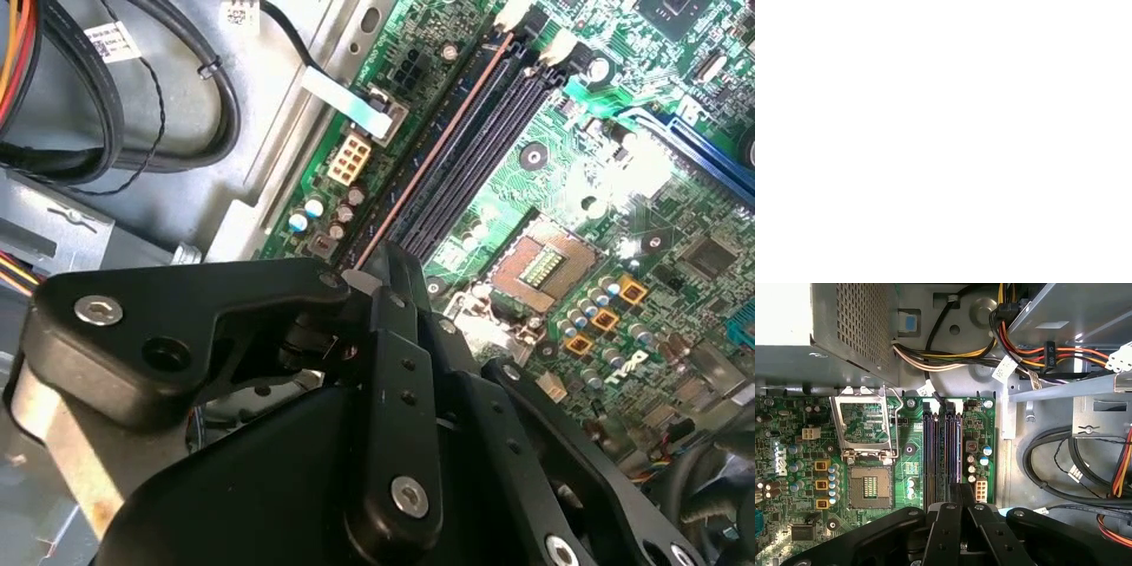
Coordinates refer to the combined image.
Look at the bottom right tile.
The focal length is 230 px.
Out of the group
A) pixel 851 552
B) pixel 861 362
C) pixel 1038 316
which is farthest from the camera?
pixel 1038 316

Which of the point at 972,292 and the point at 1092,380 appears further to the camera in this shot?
the point at 972,292

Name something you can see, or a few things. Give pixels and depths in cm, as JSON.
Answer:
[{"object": "CPU socket", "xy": [869, 486], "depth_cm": 22.2}]

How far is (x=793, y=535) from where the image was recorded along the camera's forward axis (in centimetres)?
22.5

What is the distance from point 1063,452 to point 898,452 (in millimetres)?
167

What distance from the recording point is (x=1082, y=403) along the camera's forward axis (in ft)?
0.579

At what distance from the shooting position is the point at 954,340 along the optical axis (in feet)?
0.729

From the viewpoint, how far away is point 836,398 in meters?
0.191

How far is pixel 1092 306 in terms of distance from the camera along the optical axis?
5.04 inches

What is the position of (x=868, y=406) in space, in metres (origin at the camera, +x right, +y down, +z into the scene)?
(-0.070, -0.019, 0.216)

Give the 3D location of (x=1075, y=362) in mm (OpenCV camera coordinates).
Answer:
(126, -62, 221)

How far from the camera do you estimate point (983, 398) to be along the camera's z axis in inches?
8.60

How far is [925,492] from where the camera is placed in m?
0.219

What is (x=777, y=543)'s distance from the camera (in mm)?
226

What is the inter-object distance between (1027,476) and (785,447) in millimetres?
237

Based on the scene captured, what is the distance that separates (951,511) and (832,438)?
0.510ft

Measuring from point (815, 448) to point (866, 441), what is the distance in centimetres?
5.0

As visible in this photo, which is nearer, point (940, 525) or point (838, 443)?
point (940, 525)
